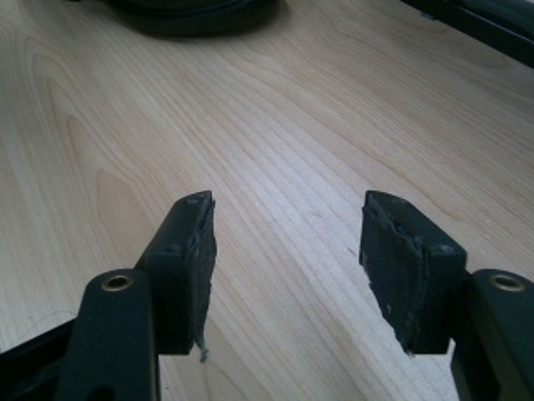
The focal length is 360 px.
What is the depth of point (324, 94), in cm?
21.5
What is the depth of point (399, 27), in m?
0.232
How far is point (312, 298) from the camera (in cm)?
16.0
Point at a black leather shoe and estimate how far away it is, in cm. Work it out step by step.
Position in the image: (162, 17)
Edge pixels: (122, 18), (266, 18)
Span in the image = 266 - 122 = 144 px
Real span ~ 11.0 cm
Distance = focal length * real span / span in the image = 360 * 11.0 / 144 = 27.5 cm
